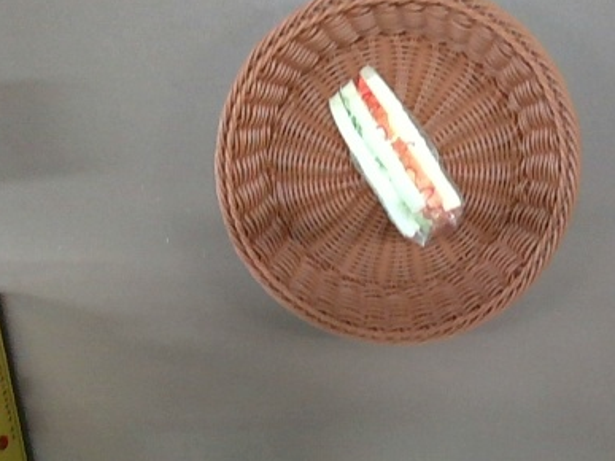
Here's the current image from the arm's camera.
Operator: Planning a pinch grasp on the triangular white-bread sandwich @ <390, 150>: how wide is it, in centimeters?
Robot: 5.2 cm
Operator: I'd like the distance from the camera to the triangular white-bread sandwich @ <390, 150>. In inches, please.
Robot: 18.0 in
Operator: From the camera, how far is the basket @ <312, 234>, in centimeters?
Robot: 55.8 cm
